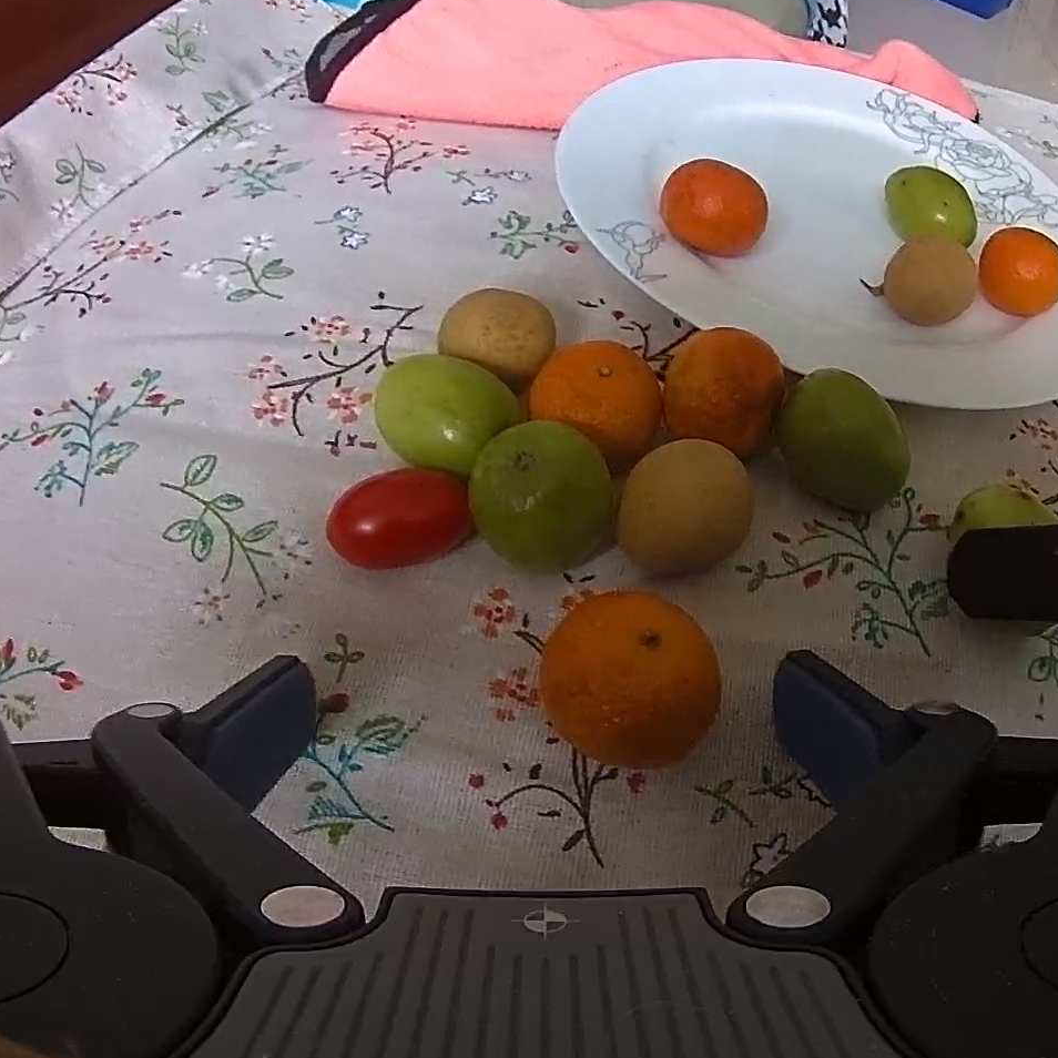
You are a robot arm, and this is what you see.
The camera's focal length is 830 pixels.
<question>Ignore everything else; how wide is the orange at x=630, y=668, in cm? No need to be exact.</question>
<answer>Roughly 3 cm.</answer>
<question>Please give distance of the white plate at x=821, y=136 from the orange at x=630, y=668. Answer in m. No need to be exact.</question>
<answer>Roughly 0.25 m.</answer>
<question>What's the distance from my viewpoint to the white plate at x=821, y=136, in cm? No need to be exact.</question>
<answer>Roughly 30 cm.</answer>
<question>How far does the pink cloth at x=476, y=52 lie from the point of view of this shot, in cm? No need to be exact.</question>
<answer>Roughly 30 cm.</answer>
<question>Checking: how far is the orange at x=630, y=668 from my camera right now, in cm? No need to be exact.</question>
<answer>Roughly 14 cm.</answer>
